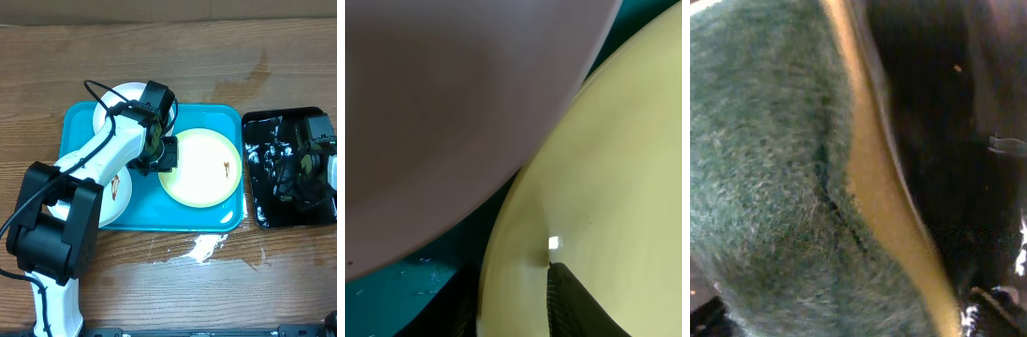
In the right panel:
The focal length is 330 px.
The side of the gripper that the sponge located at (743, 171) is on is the left.
